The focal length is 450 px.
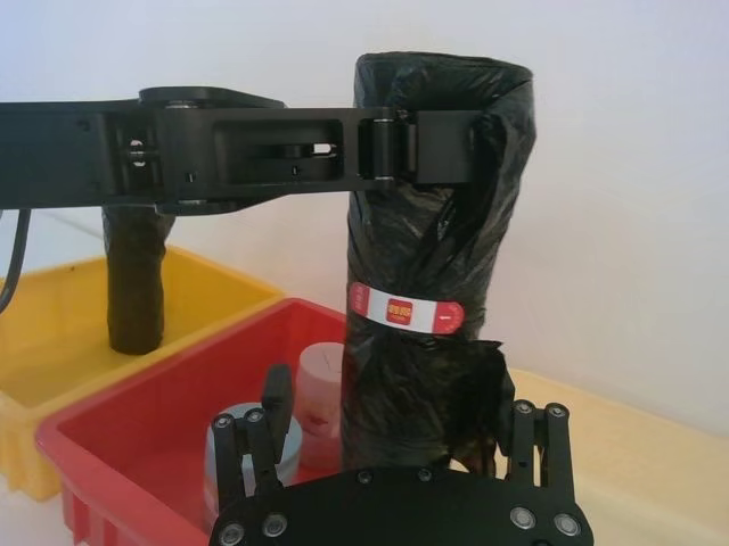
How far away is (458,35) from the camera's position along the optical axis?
370mm

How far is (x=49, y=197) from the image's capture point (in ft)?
0.330

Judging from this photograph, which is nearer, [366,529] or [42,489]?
[366,529]

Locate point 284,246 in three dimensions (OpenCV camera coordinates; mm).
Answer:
(-93, -30, 505)

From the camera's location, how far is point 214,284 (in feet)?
1.492

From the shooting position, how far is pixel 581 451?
36.4cm

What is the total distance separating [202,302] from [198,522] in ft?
0.771

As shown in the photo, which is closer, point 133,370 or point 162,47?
point 133,370

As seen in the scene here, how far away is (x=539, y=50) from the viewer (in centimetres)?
34.2

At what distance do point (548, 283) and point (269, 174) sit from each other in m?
0.353

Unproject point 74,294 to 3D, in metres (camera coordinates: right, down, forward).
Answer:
(-0.271, 0.019, 0.411)

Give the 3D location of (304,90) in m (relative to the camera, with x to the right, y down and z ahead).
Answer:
(-0.063, -0.186, 0.454)

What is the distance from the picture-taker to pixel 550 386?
1.211 ft

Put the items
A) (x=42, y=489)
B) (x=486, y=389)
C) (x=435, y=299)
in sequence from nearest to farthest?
1. (x=435, y=299)
2. (x=486, y=389)
3. (x=42, y=489)

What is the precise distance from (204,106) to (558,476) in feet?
0.423

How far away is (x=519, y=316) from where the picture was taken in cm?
41.8

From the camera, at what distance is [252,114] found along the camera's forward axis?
9.0 cm

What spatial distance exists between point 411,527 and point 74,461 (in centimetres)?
19.8

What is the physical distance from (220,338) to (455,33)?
1.032ft

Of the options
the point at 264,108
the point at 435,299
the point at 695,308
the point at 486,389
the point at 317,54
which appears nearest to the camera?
the point at 264,108

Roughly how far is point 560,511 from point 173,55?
566mm

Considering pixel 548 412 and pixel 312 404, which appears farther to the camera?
pixel 312 404

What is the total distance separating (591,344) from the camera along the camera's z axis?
0.394m
